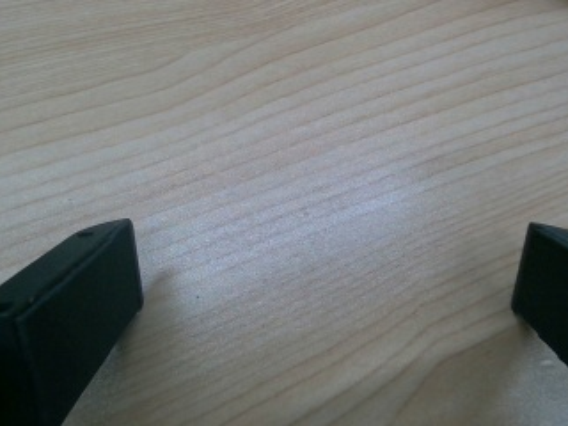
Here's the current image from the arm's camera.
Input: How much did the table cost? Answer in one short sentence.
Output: I can't tell the table's price from this photo.
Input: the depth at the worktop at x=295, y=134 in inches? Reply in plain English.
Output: The photo places the worktop at x=295, y=134 at a depth of 5.0 inches.
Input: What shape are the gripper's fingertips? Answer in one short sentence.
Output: They look blocky, with flat faces and straight edges.
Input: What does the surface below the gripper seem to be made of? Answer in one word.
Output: Wood
